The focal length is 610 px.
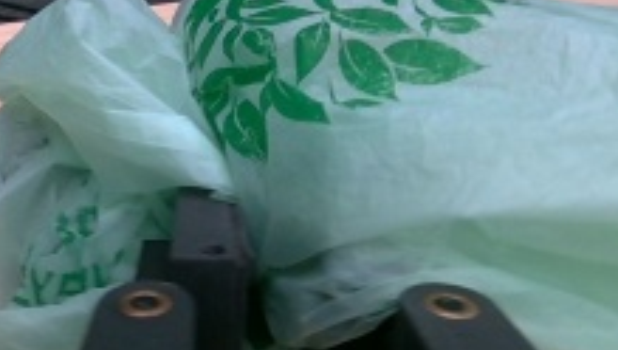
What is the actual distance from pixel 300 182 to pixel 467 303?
31mm

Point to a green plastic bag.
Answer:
(486, 139)

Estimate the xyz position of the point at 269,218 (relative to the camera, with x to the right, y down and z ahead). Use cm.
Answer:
(-0.6, 0.7, 9.5)

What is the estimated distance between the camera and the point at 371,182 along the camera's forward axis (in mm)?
93

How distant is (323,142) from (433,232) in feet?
0.068

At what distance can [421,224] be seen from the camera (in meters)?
0.091

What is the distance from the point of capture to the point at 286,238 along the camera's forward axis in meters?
0.093

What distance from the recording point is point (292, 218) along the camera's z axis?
9.3 centimetres

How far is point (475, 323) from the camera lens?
7.3cm

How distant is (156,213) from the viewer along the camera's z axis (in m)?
0.100

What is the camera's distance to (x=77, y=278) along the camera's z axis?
98 millimetres

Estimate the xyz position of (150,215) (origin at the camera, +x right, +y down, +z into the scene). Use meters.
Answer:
(-0.026, 0.007, 0.100)

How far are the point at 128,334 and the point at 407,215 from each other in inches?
1.77

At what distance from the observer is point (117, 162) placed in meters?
0.100
